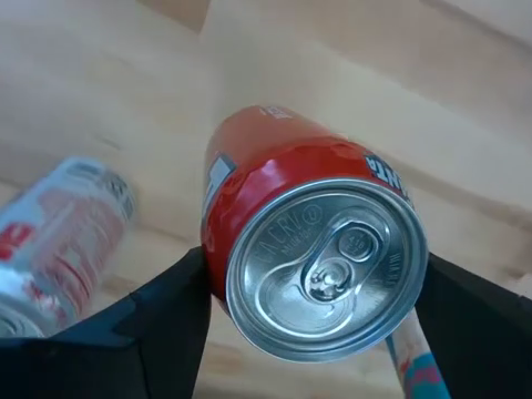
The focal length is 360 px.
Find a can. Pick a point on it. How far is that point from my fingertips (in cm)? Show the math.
Where the fingertips would meet: at (313, 265), depth ≈ 11.0 cm
Can: at (313, 234), depth ≈ 8.9 cm
Ahead = object depth − fingertip depth = 8.9 − 11.0 = -2.1 cm
Right of the fingertips ≈ -0.2 cm
Down from the fingertips ≈ -1.1 cm
Distance = √(ahead² + right² + down²) = √((-2.1)² + (-0.2)² + (-1.1)²) = 2.4 cm
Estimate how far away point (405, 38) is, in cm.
21.9
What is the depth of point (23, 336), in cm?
14.5
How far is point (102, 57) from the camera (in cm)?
21.3
